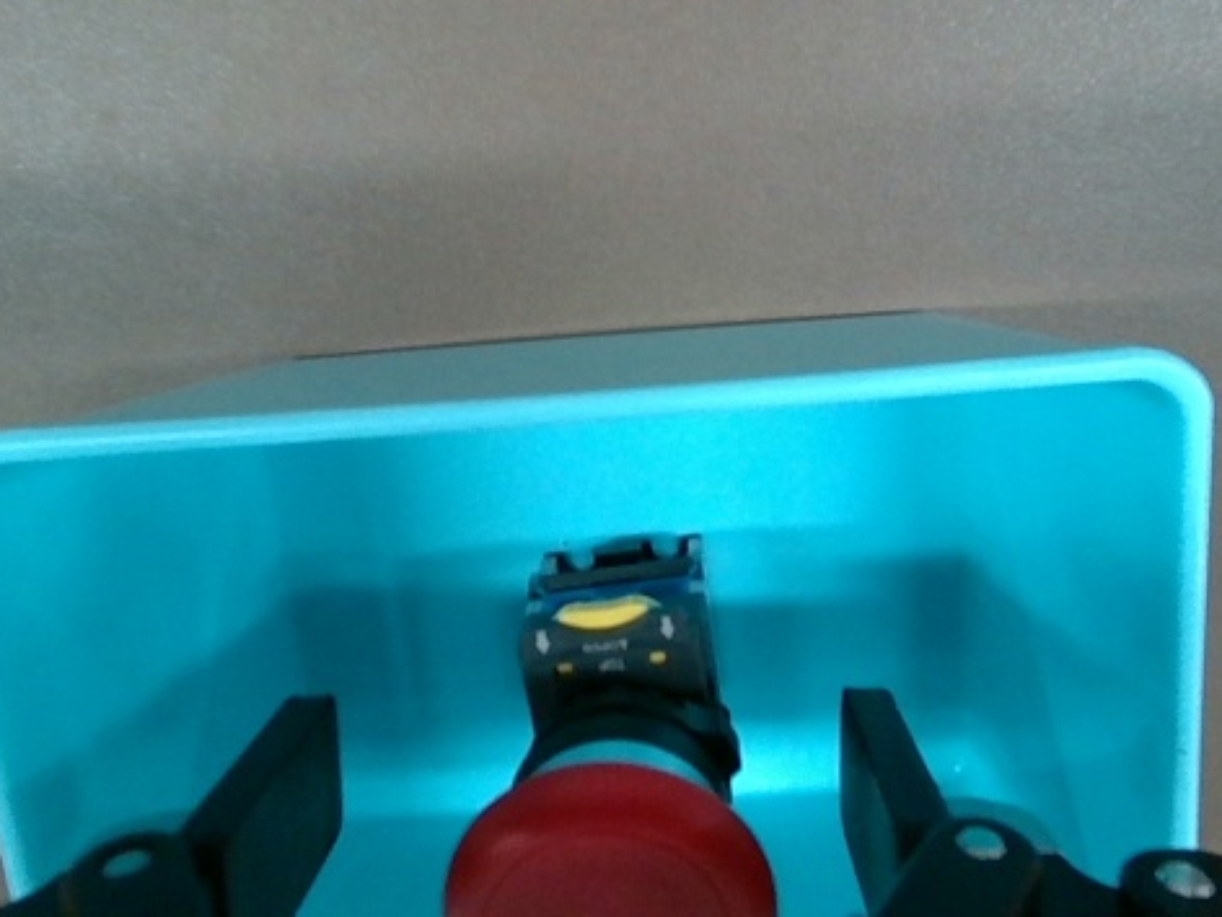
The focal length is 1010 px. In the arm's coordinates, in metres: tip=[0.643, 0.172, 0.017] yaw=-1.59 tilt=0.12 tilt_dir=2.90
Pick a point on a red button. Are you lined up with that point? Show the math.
Red button: pixel (604, 861)
Spot straight below the gripper: (604, 648)
Offset right in the image ≈ 0.007 m
Offset up in the image ≈ 0.017 m (measured in the arm's xy plane; from this camera angle, the point appears below the landing spot)
Image right, in the arm's axes = (cos(yaw), sin(yaw)) = (cos(-1.59), sin(-1.59)) = (-0.019, -1.000)
Image up, in the arm's axes = (-sin(yaw), cos(yaw)) = (1.000, -0.019)
Move = offset right * image right + offset up * image up = 0.007 * (-0.019, -1.000) + 0.017 * (1.000, -0.019) = (0.017, -0.007) m
New position = tip + move = (0.643, 0.172) + (0.017, -0.007) = (0.660, 0.165) m
Distance to move = sqrt(0.017^2 + (-0.007)^2) = 0.018 m
Lined up (within 0.02 m)? 0.018 < 0.02, so yes
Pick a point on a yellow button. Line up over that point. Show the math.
Yellow button: pixel (586, 615)
Spot straight below the gripper: (604, 648)
Offset right in the image ≈ 0.002 m
Offset up in the image ≈ 0.026 m
Image right, in the arm's axes = (cos(yaw), sin(yaw)) = (cos(-1.59), sin(-1.59)) = (-0.019, -1.000)
Image up, in the arm's axes = (-sin(yaw), cos(yaw)) = (1.000, -0.019)
Move = offset right * image right + offset up * image up = 0.002 * (-0.019, -1.000) + 0.026 * (1.000, -0.019) = (0.026, -0.002) m
New position = tip + move = (0.643, 0.172) + (0.026, -0.002) = (0.669, 0.170) m
Distance to move = sqrt(0.026^2 + (-0.002)^2) = 0.026 m
Lined up to begin with (within 0.02 m)? 0.026 >= 0.02, so no
